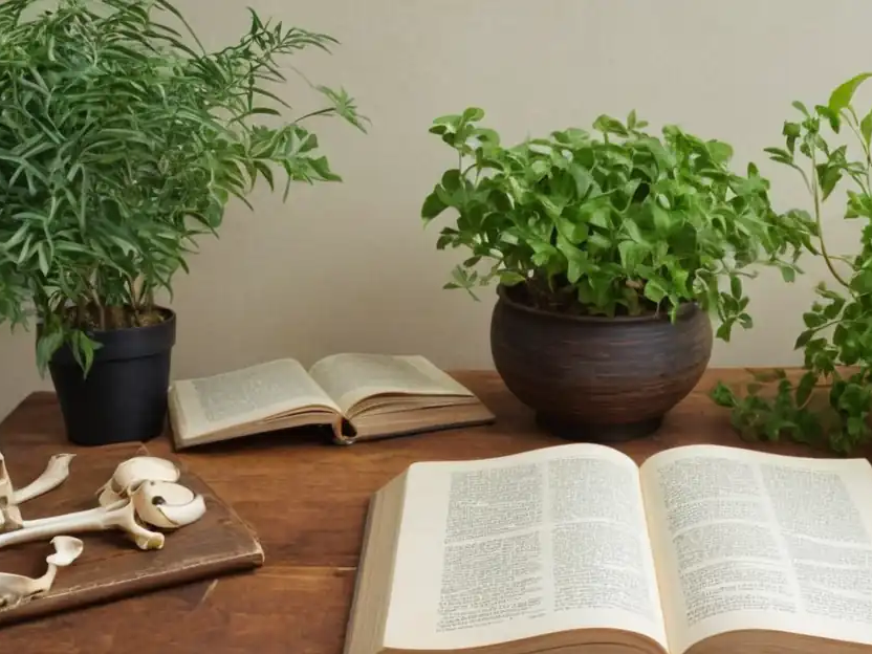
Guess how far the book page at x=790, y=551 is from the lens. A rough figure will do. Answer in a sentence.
Measured from the camera, the book page at x=790, y=551 is 112 centimeters away.
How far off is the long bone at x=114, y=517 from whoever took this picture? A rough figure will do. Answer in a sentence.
The camera sees the long bone at x=114, y=517 at a depth of 116 centimeters.
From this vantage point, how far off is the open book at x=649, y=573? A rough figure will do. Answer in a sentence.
The estimated depth of the open book at x=649, y=573 from the camera is 109 centimeters.
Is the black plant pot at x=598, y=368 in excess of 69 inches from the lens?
No
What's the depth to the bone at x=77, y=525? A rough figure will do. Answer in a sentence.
Relative to the camera, the bone at x=77, y=525 sits at a depth of 115 centimeters.
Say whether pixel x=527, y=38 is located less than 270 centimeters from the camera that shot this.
Yes
